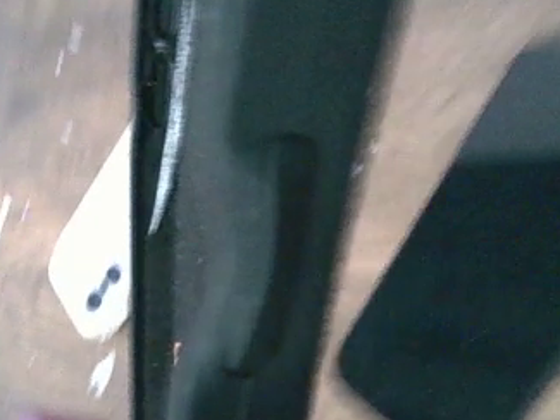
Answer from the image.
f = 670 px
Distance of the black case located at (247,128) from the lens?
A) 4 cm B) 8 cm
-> A) 4 cm
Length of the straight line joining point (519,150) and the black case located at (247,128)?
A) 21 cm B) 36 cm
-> A) 21 cm
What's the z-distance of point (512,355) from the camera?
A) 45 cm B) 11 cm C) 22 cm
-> C) 22 cm
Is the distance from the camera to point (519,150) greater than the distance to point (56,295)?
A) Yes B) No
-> B) No
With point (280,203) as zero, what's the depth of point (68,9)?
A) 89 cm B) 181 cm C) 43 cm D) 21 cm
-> C) 43 cm
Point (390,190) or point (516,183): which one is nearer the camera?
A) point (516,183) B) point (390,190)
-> A) point (516,183)
